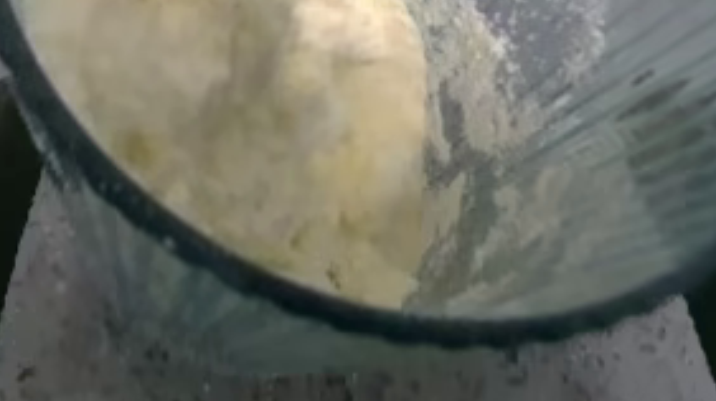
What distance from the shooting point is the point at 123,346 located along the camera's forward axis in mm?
160

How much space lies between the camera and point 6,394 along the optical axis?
0.497ft

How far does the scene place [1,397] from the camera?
0.496ft

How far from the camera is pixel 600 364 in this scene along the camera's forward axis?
189 millimetres

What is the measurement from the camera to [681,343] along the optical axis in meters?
0.197

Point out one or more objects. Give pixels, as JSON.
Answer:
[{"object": "cup", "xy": [661, 13]}]

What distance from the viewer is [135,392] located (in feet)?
0.520
